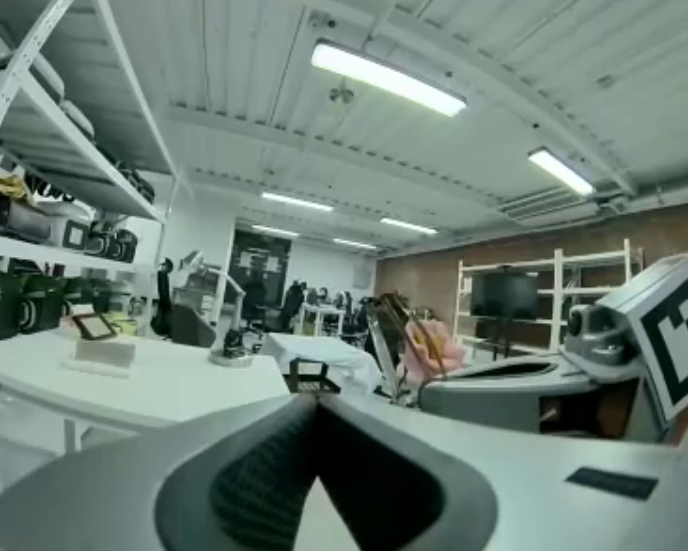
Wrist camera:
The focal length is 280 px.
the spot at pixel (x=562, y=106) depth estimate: 78.9 in
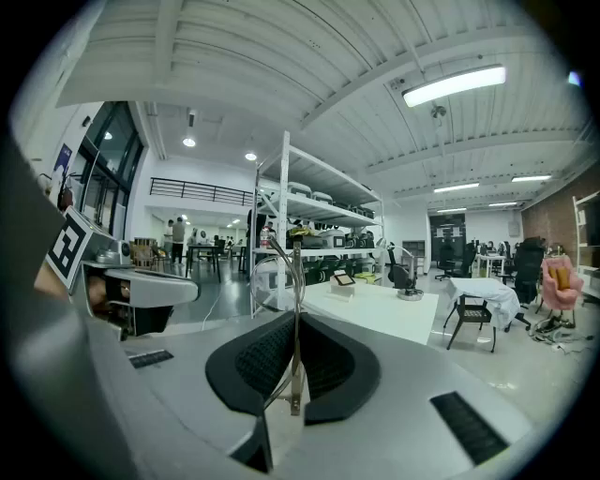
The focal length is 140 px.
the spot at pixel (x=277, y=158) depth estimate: 45.2 in
